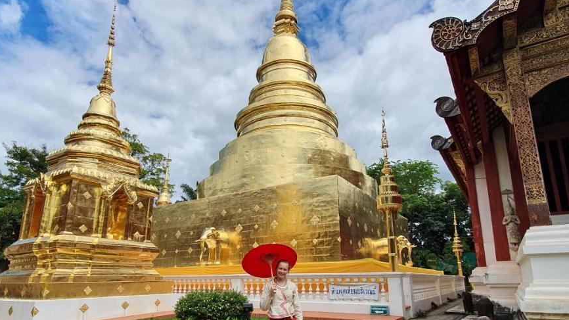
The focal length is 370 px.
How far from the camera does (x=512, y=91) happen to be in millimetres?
4913

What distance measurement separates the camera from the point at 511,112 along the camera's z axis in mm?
4820

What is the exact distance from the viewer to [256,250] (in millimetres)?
3035

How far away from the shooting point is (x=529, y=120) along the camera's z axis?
468 centimetres

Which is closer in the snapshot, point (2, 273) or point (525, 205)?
point (525, 205)

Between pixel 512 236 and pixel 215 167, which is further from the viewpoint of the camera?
pixel 215 167

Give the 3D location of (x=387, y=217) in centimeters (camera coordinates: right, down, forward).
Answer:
(255, 143, 894)

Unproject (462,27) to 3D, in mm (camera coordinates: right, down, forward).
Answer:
(2239, -1649, 4685)

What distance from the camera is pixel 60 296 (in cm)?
780

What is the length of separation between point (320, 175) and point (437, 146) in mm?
5869

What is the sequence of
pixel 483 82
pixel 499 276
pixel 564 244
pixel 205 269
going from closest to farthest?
pixel 564 244 → pixel 483 82 → pixel 499 276 → pixel 205 269

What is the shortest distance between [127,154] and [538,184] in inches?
441

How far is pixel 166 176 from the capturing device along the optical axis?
77.5 ft

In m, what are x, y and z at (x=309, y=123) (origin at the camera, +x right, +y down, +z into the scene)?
(1.06, -1.53, 15.87)

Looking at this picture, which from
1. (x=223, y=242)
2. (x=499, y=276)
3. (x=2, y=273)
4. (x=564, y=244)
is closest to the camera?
(x=564, y=244)

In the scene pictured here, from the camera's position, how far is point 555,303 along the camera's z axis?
3.60 metres

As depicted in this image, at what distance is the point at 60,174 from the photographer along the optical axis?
9.59m

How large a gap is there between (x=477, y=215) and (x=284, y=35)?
14.5 meters

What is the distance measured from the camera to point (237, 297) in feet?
21.0

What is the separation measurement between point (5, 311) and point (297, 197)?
8.17 m

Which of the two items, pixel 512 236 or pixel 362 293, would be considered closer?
pixel 512 236

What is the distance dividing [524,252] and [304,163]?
10431mm

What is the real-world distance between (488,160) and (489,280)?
2.31 metres
